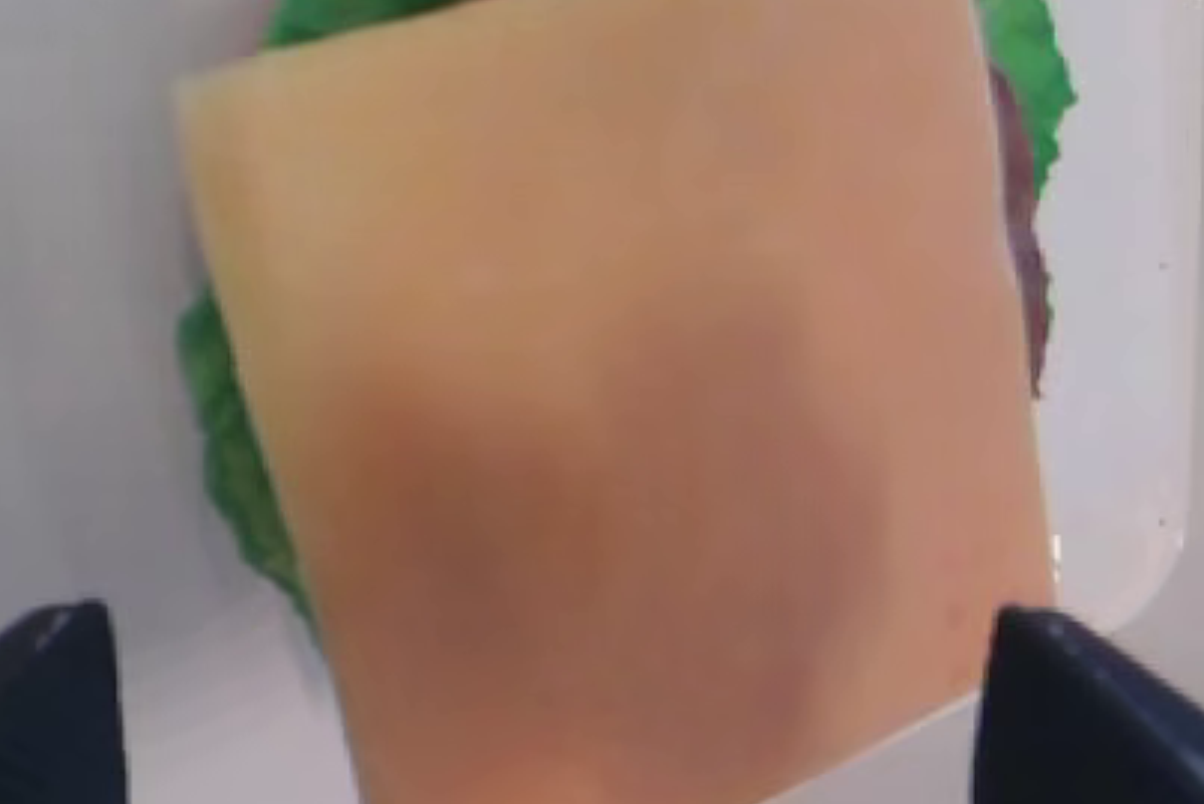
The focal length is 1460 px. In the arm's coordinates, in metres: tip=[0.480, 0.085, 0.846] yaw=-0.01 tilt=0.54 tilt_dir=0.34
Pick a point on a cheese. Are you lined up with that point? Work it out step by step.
Cheese: pixel (613, 425)
Going straight down, the gripper lands at: (461, 598)
Error right in the picture: about 0.015 m
Error up in the picture: about 0.015 m
Picture right, in the arm's axes = (cos(yaw), sin(yaw)) = (cos(-0.01), sin(-0.01)) = (1.000, -0.010)
Picture up, in the arm's axes = (-sin(yaw), cos(yaw)) = (0.010, 1.000)
Move = error right * picture right + error up * picture up = 0.015 * (1.000, -0.010) + 0.015 * (0.010, 1.000) = (0.015, 0.015) m
Target = tip + move = (0.480, 0.085) + (0.015, 0.015) = (0.495, 0.100) m
Distance to move = sqrt(0.015^2 + 0.015^2) = 0.021 m
Lined up (within 0.02 m)? 0.021 >= 0.02, so no
